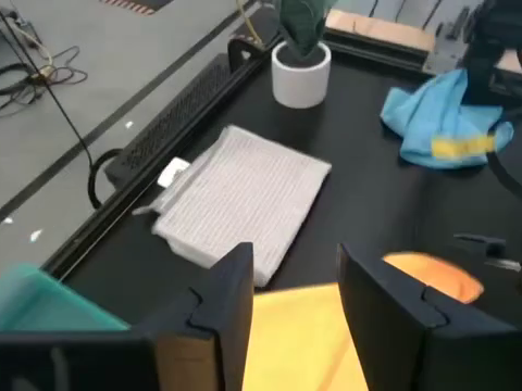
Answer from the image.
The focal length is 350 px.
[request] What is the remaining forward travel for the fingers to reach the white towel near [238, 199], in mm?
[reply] Only counting the approach direction, the white towel near [238, 199] is forward of the fingertip plane by 355 millimetres.
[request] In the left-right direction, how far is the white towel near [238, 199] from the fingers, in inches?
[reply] Lining my fingers up with the white towel near [238, 199] takes a sideways move of 2 inches to the left.
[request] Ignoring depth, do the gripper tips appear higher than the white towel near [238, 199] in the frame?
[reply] No.
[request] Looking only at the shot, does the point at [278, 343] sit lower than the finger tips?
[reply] Yes.
